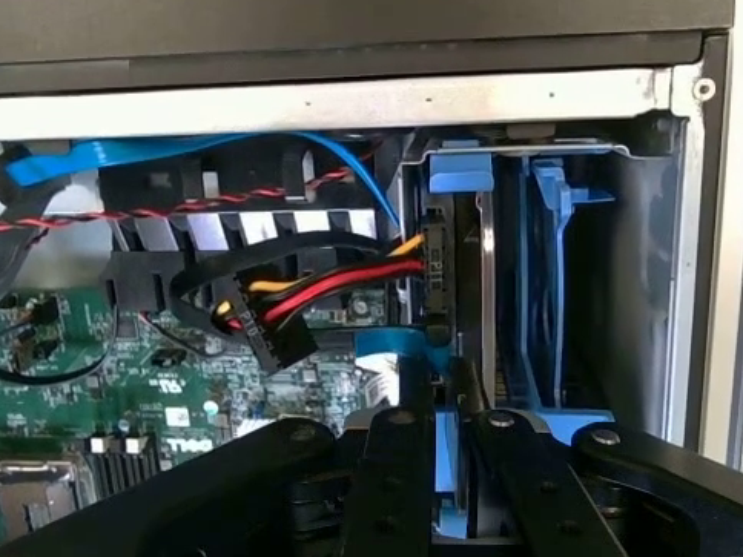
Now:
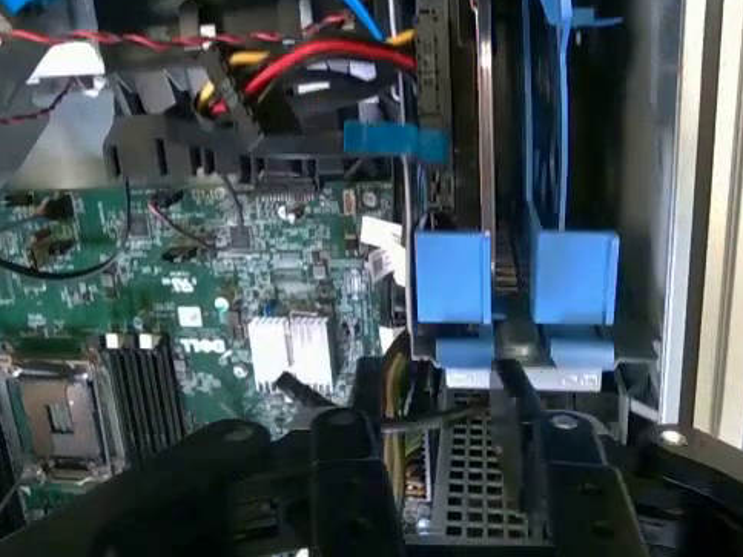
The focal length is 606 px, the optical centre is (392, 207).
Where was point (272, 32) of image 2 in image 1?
[274, 188]
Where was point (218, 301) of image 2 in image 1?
[207, 404]
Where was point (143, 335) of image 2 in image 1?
[130, 439]
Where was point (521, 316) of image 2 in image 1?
hidden
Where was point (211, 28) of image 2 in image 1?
[213, 177]
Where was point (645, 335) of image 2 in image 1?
hidden
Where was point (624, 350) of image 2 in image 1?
hidden
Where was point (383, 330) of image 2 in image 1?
hidden
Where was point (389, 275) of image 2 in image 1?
[382, 397]
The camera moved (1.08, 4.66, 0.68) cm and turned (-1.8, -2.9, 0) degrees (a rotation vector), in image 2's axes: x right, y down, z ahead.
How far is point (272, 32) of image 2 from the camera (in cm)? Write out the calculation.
In image 1: (274, 188)
Lens distortion: small
Without the rotation = (274, 188) rotated by (1.8, 2.9, 0) degrees = (305, 169)
Disparity in y = 169 − 32 = 137 px
Pixels from centre = 169 − 207 = -38 px
Depth = (focal length × move down − pixels from centre × move ahead) / disparity = (606 × 4.66 − (-38) × 0.68) / 137 = (2823.96 − (-25.84)) / 137 = 2849.8 / 137 = 20.8 cm
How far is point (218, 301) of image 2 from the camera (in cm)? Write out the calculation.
In image 1: (207, 404)
Lens distortion: small
Without the rotation = (207, 404) rotated by (1.8, 2.9, 0) degrees = (242, 381)
Disparity in y = 381 − 301 = 80 px
Pixels from centre = 381 − 207 = 174 px
Depth = (focal length × move down − pixels from centre × move ahead) / disparity = (606 × 4.66 − 174 × 0.68) / 80 = (2823.96 − 118.32) / 80 = 2705.64 / 80 = 33.8 cm
